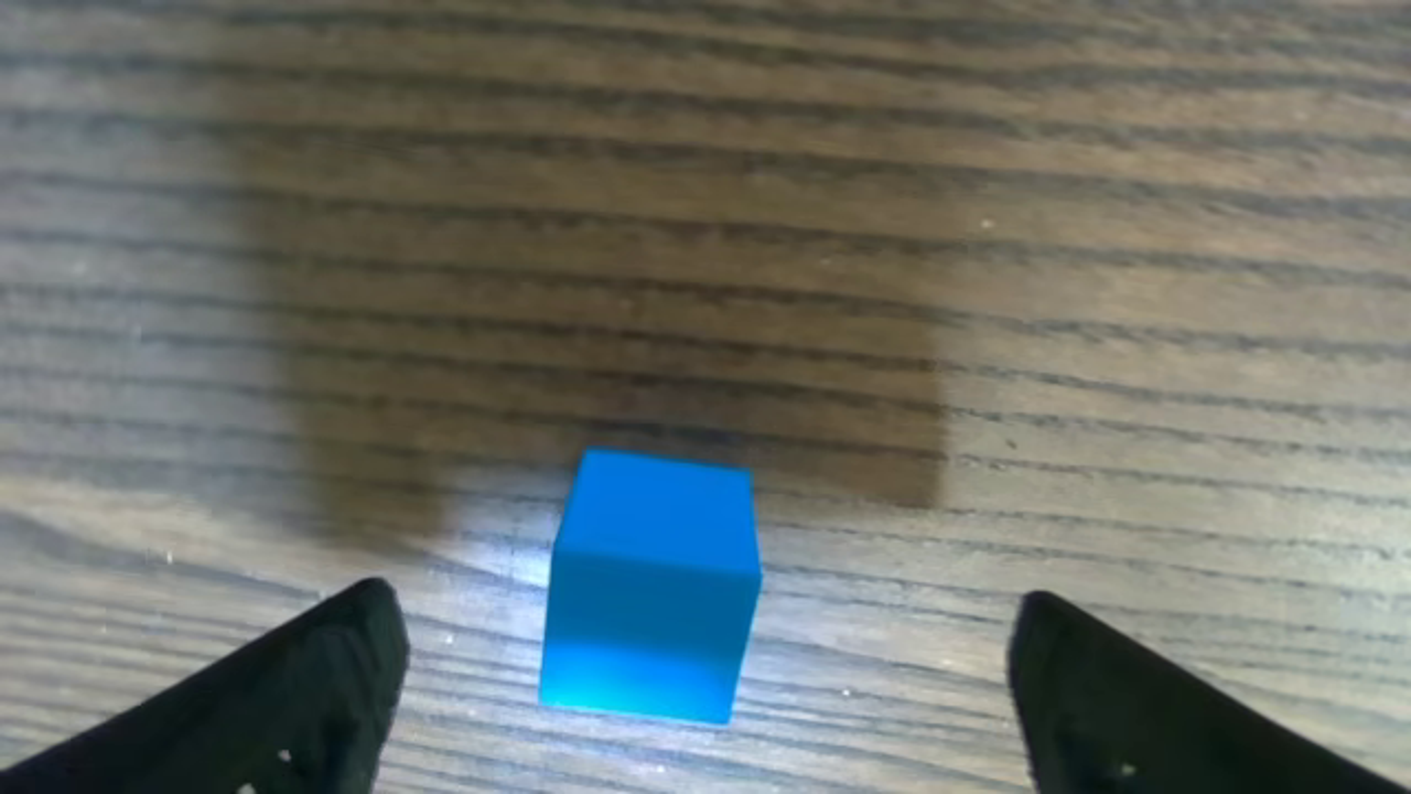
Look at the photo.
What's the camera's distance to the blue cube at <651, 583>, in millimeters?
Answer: From the viewpoint of this photo, the blue cube at <651, 583> is 90 mm away.
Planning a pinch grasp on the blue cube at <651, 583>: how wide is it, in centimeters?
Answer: To grasp the blue cube at <651, 583>, the gripper must open about 2.6 cm.
